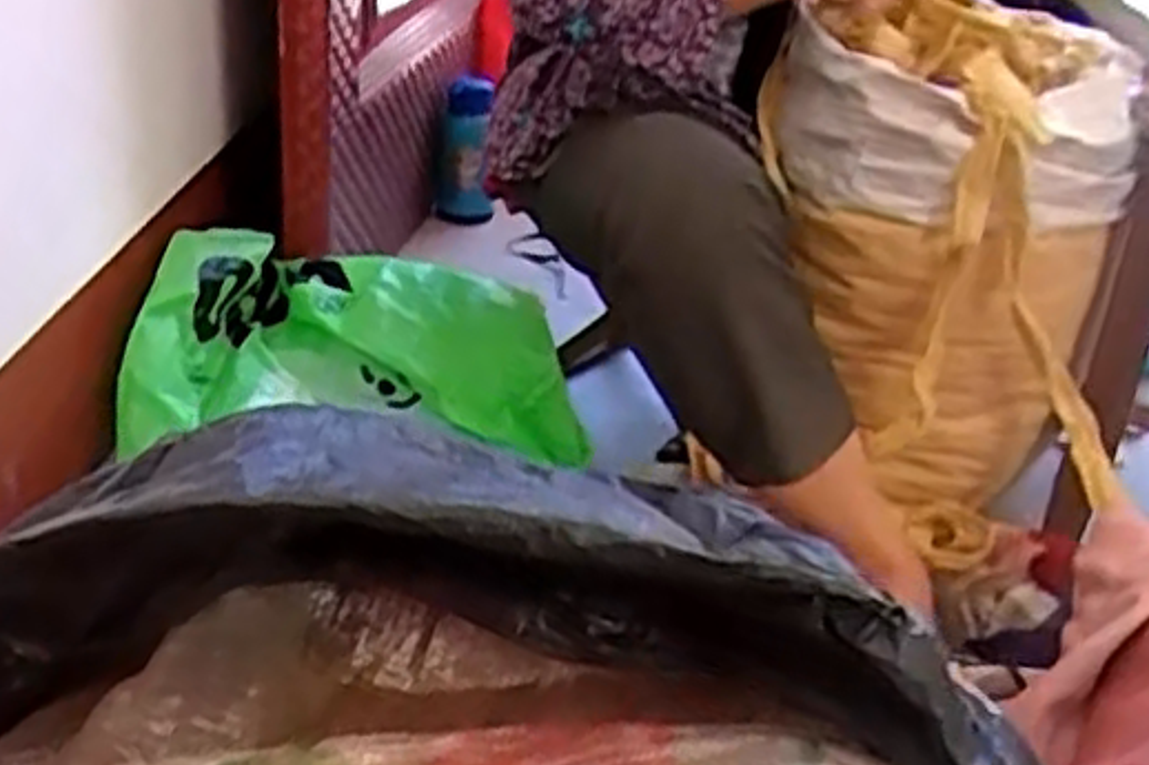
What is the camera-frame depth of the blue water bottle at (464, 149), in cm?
183.7
